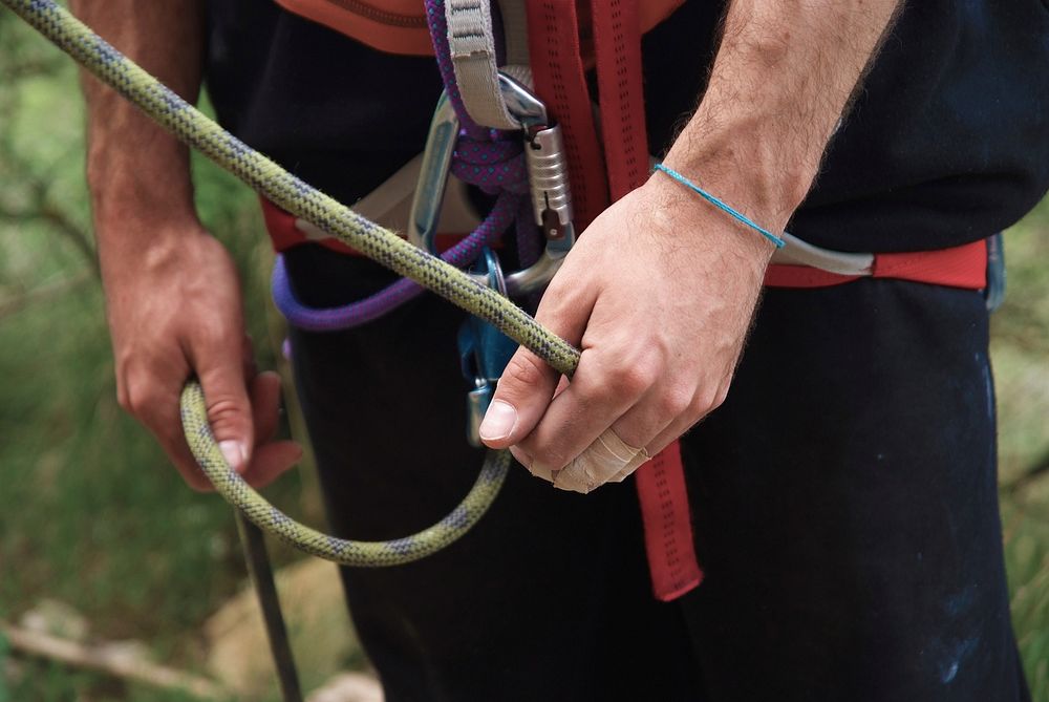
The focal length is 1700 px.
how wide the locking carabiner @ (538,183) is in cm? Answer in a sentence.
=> I'd put it at 8.4cm.
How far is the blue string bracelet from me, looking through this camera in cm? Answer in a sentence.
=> It's 71.5cm away.
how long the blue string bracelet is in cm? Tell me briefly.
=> Approximately 6.5cm.
